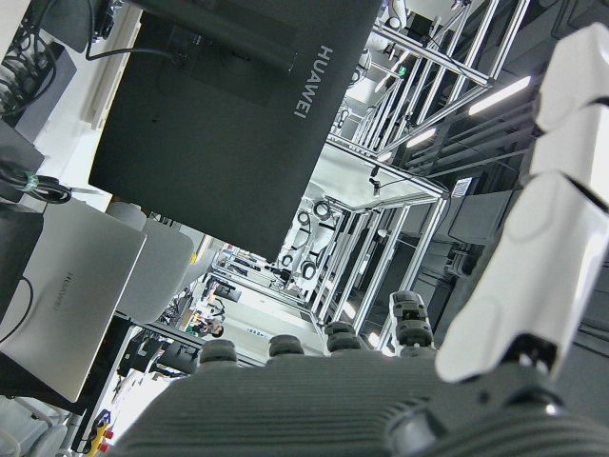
Can you tell me whether the point at (539, 142) or the monitor at (229, 114) is closer to the camera?
I'd say the point at (539, 142).
Which has the larger distance to the camera, the point at (509, 422) or the point at (246, 182)?
I think the point at (246, 182).
Range to the point at (525, 288)?
Looks like 8.5 centimetres.
From where the camera stands, is the point at (267, 19) or the point at (261, 414) closer?
The point at (261, 414), by the look of it.
What's the camera's distance to the point at (559, 160)?
The depth is 10.0 centimetres.
